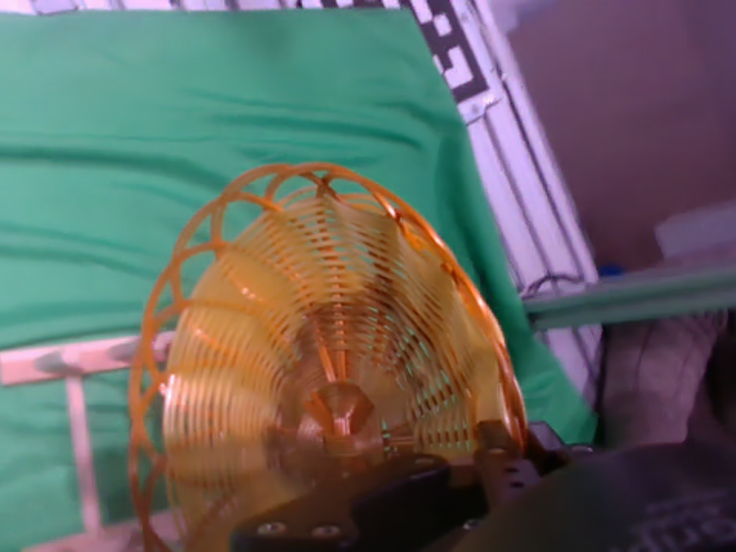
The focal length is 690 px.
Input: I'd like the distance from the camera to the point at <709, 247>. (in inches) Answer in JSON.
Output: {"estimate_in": 67.4}
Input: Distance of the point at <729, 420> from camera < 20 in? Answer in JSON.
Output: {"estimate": false}
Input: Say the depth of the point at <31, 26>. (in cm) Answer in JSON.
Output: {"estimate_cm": 46.9}
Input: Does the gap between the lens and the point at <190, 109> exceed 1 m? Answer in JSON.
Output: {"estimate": false}
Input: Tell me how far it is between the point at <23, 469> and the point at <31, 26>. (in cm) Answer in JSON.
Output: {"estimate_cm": 28.4}
